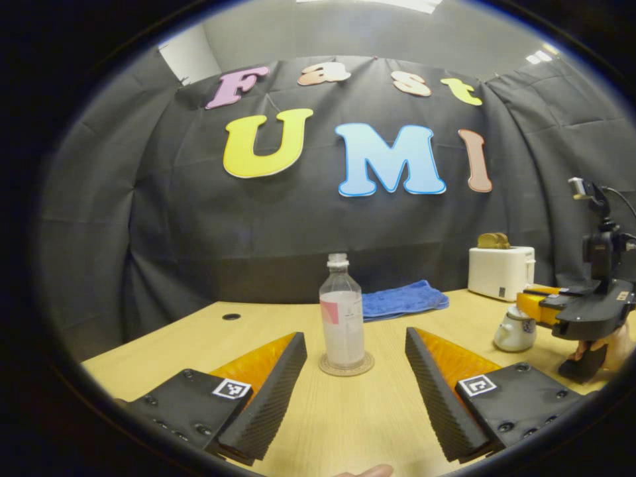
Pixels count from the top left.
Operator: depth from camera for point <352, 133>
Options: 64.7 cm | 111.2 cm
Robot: 64.7 cm
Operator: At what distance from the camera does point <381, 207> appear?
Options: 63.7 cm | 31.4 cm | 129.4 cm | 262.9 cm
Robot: 63.7 cm
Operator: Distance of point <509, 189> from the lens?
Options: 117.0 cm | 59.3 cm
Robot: 59.3 cm
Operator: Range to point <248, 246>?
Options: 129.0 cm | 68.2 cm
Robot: 68.2 cm
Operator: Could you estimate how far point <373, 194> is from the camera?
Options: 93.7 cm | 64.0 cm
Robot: 64.0 cm
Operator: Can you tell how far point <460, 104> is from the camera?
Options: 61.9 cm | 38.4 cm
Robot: 61.9 cm
